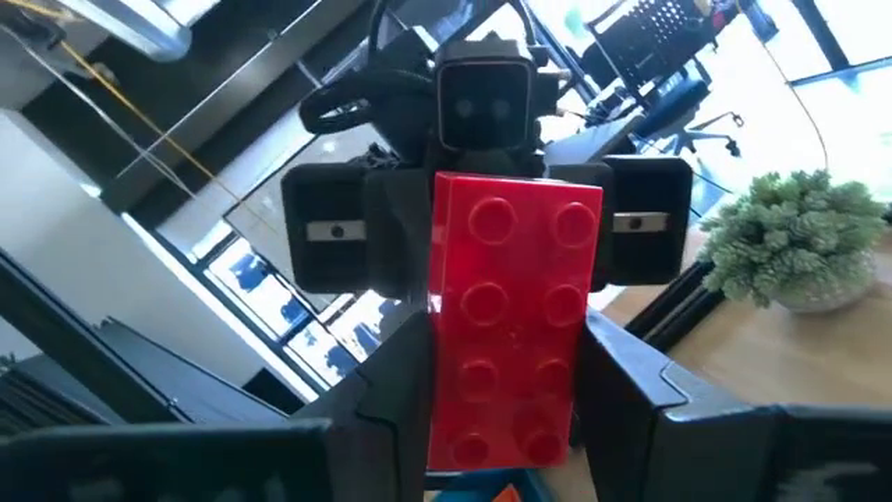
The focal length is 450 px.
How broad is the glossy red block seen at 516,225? around 3.0 centimeters
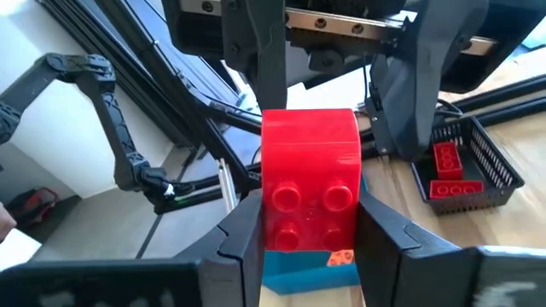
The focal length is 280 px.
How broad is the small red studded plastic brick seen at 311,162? around 3.1 centimeters
